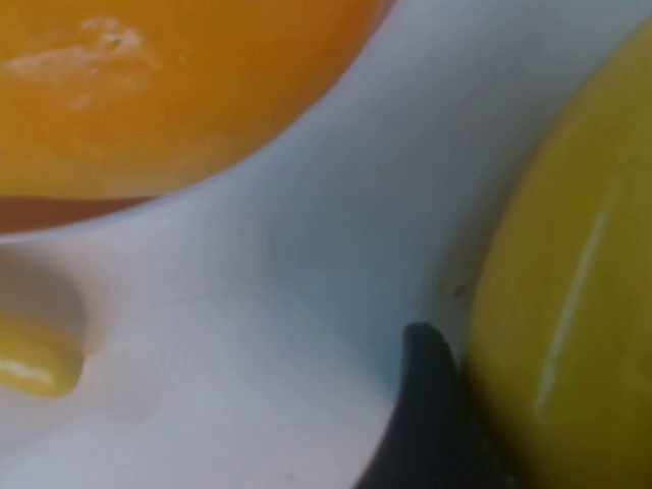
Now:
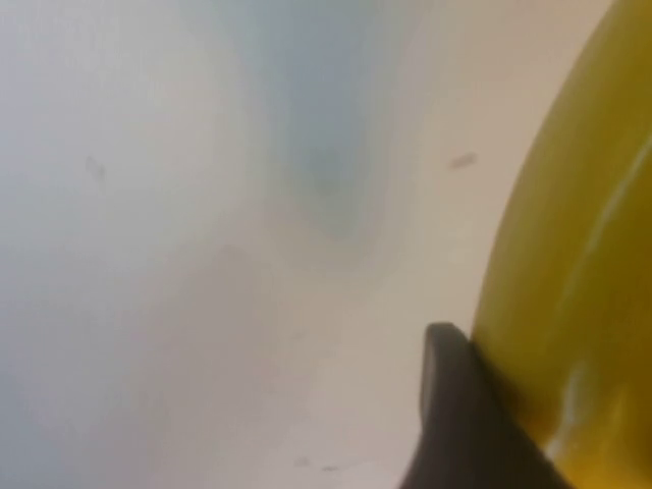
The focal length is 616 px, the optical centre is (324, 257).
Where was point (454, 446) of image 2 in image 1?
on the gripper
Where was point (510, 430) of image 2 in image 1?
on the gripper
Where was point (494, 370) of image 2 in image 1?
on the gripper
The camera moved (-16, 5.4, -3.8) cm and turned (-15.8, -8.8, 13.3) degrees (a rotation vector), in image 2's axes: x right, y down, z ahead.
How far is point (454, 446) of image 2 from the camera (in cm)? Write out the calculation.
Same point in image 1: it moves with the camera, so can't triangulate
Depth: about 7.4 cm
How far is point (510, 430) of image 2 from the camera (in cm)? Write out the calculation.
Same point in image 1: it moves with the camera, so can't triangulate
Depth: about 7.8 cm
